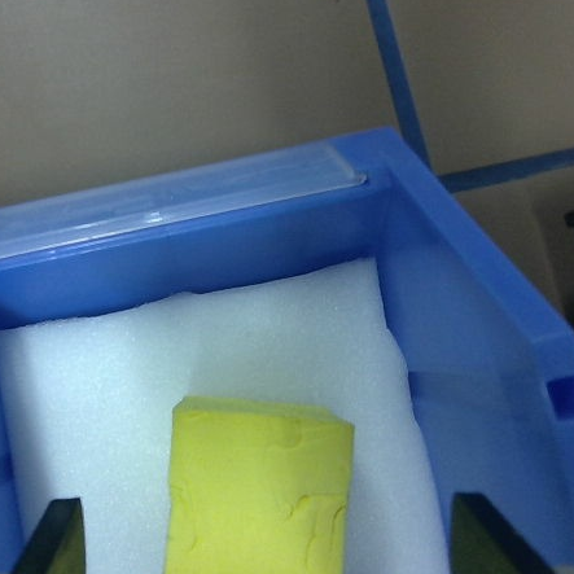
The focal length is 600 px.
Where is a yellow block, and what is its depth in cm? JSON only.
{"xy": [254, 508], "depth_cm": 19.1}
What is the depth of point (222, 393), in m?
0.26
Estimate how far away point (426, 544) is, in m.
0.25
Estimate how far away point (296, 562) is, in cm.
18.9
